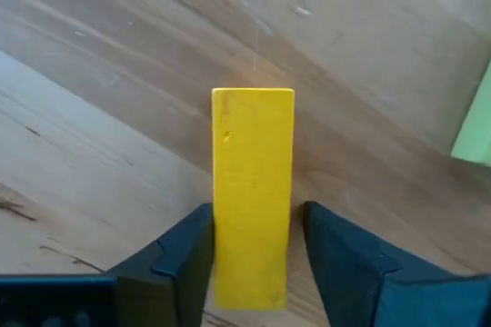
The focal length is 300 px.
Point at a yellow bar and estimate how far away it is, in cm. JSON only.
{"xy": [252, 196], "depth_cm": 9.2}
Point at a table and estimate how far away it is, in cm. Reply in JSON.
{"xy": [47, 155], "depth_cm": 10.7}
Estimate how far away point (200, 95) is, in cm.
10.1
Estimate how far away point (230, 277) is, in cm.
9.7
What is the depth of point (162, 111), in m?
0.103
